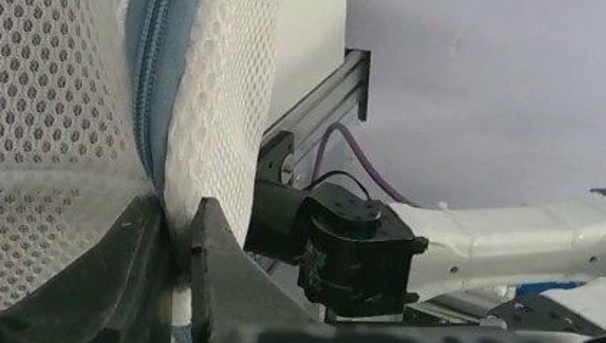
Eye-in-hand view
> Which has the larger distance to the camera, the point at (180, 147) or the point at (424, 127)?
When the point at (180, 147) and the point at (424, 127) are compared by camera distance, the farther is the point at (424, 127).
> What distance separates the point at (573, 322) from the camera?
The z-distance from the camera to the point at (573, 322) is 39.1cm.
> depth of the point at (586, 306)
Along the camera's viewing axis, the point at (586, 306) is 41.5cm out.
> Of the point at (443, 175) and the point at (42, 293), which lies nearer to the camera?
In this photo, of the point at (443, 175) and the point at (42, 293), the one closer to the camera is the point at (42, 293).
